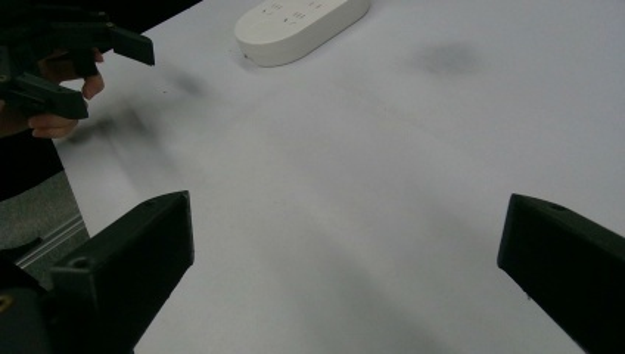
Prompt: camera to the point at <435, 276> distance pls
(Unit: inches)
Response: I'd estimate 7.5 in.

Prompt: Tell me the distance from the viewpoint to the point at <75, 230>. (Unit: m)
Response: About 1.195 m from the camera.

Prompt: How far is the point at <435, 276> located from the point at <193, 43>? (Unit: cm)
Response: Approximately 42.4 cm.

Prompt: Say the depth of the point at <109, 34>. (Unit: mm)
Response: I'd say 296 mm.

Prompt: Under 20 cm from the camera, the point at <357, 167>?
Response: No

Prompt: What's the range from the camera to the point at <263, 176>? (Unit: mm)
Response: Looks like 268 mm.

